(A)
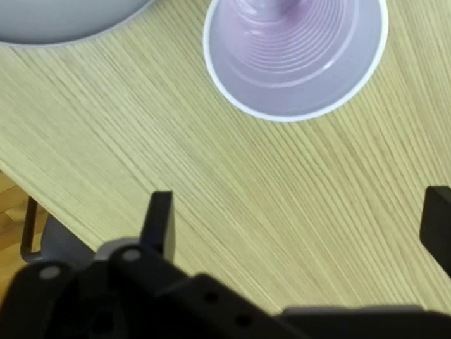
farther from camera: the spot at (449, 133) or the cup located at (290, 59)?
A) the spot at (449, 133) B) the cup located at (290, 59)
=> A)
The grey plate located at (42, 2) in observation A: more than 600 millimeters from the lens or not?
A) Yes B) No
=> B)
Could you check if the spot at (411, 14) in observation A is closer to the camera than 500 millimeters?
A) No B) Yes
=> B)
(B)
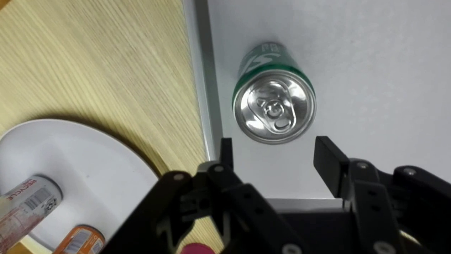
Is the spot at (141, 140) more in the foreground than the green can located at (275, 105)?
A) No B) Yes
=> A)
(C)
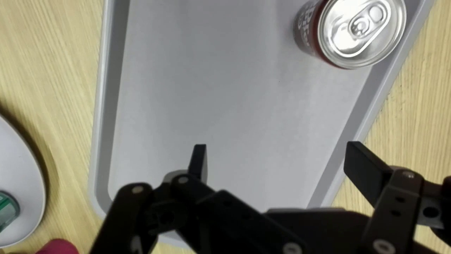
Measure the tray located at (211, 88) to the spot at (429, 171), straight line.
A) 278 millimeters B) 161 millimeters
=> A)
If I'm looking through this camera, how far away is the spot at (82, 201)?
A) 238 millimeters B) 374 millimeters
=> B)
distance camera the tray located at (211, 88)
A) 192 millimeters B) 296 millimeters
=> B)
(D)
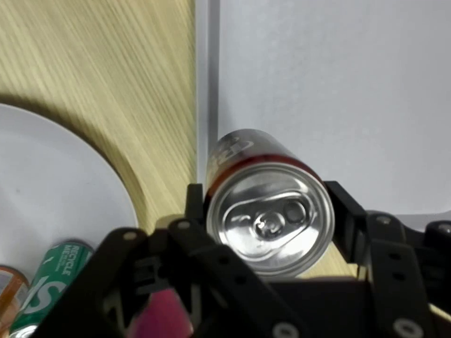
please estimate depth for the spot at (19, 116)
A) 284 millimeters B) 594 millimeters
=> A)
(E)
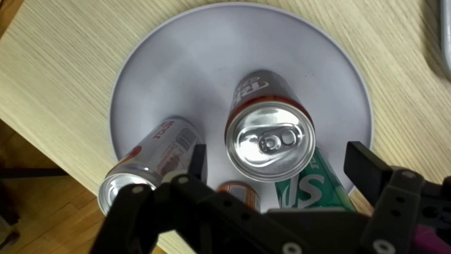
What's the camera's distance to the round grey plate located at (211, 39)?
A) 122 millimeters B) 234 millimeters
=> B)
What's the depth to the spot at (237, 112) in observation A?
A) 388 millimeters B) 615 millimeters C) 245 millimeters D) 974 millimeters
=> A)
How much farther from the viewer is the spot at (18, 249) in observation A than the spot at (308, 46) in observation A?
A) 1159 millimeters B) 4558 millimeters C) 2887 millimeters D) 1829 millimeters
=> A)
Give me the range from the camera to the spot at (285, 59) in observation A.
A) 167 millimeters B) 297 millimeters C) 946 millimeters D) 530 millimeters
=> B)
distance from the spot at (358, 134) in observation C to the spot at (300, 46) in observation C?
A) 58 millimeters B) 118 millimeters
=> B)
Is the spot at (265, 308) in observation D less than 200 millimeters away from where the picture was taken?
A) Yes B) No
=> A)
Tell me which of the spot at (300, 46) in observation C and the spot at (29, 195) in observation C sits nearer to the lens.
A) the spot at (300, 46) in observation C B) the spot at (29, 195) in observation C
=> A)
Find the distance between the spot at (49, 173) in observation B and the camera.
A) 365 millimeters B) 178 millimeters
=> A)
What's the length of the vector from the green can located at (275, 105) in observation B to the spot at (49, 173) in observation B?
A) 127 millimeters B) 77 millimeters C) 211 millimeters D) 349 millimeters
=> D)
